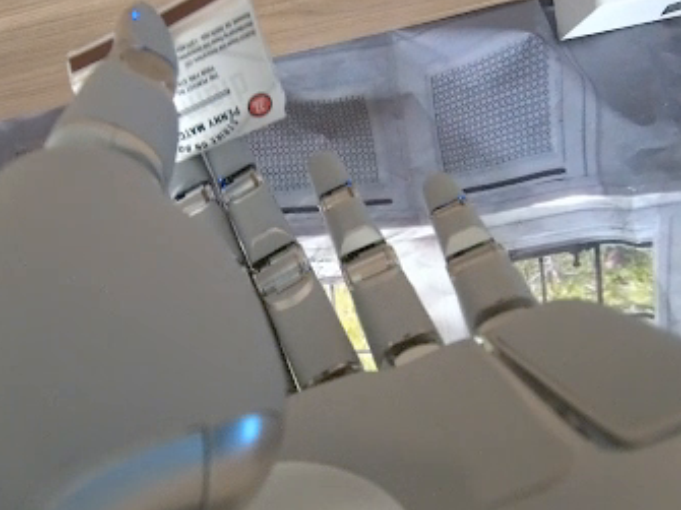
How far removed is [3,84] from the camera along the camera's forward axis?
0.410m

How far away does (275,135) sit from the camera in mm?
482

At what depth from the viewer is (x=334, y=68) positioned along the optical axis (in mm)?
514

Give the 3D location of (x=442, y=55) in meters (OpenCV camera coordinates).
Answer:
(0.103, -0.194, 0.508)

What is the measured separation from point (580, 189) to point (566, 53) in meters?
0.126

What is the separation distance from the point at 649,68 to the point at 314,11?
0.328m

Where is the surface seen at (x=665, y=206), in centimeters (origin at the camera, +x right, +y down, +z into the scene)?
(29.6, -4.0, 47.0)

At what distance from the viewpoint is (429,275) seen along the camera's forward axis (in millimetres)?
484

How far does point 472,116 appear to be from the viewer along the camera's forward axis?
51.9cm

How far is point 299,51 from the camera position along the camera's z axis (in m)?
0.497

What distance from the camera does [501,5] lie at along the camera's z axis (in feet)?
1.647

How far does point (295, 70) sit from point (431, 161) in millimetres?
176

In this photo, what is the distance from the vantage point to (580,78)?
47.8 centimetres

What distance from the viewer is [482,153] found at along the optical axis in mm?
520

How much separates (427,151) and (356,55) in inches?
4.96

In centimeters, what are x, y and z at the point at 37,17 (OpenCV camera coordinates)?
(-23.5, -17.0, 32.5)

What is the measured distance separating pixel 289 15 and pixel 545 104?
0.873ft

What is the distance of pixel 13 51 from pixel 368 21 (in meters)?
0.331
